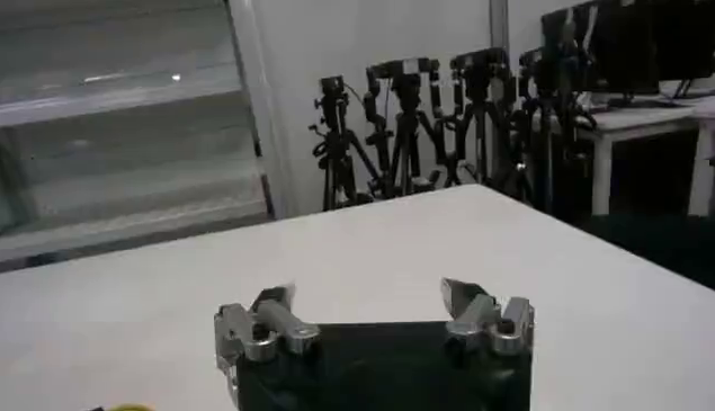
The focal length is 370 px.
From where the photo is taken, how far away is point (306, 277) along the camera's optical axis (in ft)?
1.61

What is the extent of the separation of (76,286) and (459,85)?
4.518 ft

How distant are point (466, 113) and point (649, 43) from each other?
0.64m

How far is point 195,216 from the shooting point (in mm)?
1118

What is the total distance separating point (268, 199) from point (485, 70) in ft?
2.84

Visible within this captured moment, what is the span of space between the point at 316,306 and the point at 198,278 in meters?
0.22

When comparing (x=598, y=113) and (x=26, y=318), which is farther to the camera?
(x=598, y=113)

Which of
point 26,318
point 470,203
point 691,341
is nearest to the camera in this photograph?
point 691,341

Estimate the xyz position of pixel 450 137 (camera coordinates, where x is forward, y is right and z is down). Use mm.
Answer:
(1522, 382, -275)

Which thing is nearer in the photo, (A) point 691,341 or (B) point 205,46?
(A) point 691,341

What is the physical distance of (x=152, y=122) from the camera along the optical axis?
139.1cm

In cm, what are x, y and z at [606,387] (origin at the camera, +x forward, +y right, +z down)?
(25.4, 17.5, 12.8)

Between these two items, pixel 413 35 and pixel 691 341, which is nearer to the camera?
pixel 691 341

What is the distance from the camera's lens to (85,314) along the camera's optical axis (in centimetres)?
48.4

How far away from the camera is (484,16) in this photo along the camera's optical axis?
5.566 feet

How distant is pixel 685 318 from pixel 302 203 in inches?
58.84

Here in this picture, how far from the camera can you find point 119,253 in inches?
26.97

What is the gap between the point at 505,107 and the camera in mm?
1246

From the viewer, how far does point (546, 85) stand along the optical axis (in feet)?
4.46

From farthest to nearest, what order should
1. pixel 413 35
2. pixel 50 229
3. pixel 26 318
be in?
pixel 413 35, pixel 50 229, pixel 26 318

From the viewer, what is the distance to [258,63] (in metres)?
1.52

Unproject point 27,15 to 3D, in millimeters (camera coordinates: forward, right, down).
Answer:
(1266, -1102, -634)

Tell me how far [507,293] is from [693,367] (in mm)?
151
